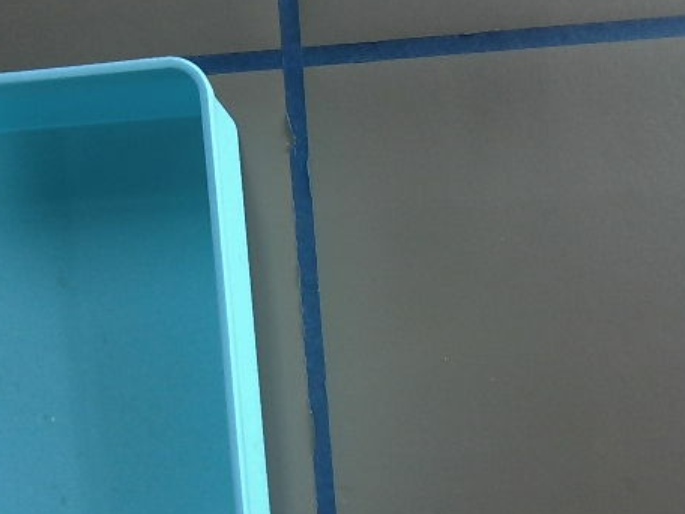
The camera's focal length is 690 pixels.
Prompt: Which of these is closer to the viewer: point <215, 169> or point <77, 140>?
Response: point <215, 169>

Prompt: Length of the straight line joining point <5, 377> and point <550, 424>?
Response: 28.7 centimeters

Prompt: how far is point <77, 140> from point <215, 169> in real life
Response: 13.3 centimeters

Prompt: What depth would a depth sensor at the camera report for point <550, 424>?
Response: 36.7 centimeters

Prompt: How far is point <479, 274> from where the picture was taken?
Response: 35.9 centimeters

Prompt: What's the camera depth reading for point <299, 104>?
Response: 35.2 centimeters

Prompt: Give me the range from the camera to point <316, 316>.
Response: 36.5 centimeters

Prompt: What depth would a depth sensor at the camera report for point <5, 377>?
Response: 37.1 centimeters

